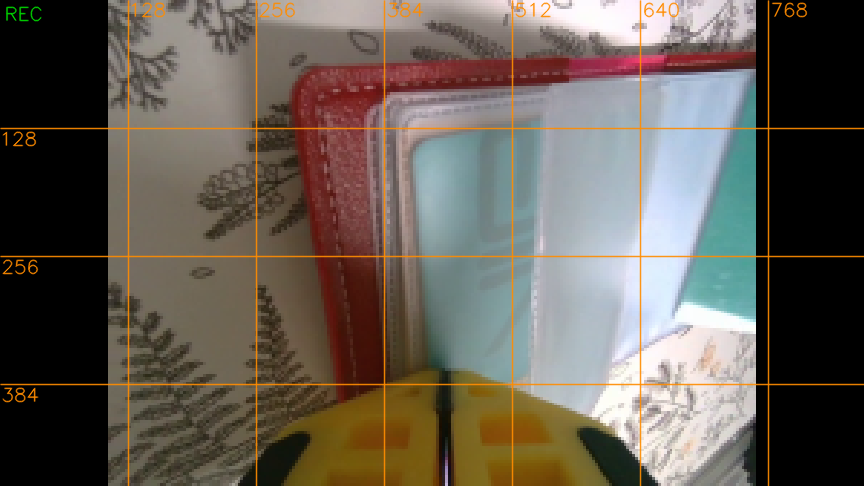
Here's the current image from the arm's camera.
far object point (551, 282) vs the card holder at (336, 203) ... Point (551, 282)
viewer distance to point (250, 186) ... 6.7 centimetres
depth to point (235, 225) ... 6.8 centimetres
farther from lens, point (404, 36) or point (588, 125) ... Point (588, 125)
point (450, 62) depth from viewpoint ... 7.3 centimetres
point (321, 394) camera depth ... 8.8 centimetres
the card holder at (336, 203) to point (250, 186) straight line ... 1.5 centimetres
